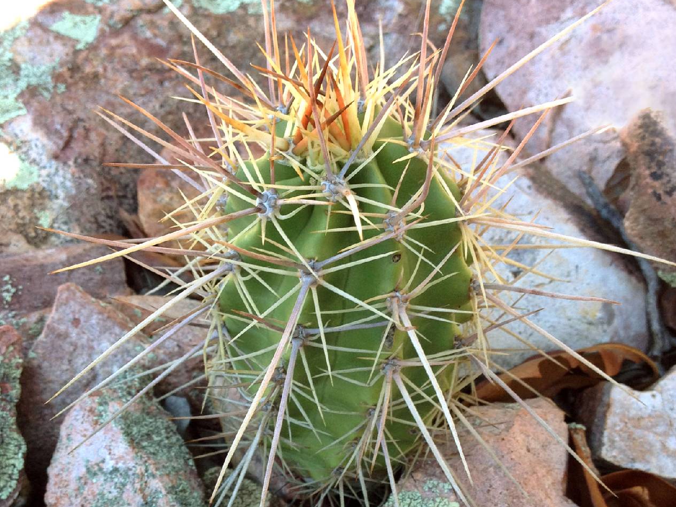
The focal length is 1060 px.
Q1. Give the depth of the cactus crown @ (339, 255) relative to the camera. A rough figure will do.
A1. ~19 cm

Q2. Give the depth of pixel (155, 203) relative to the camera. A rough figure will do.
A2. ~29 cm

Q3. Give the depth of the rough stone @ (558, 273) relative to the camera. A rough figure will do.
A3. ~27 cm

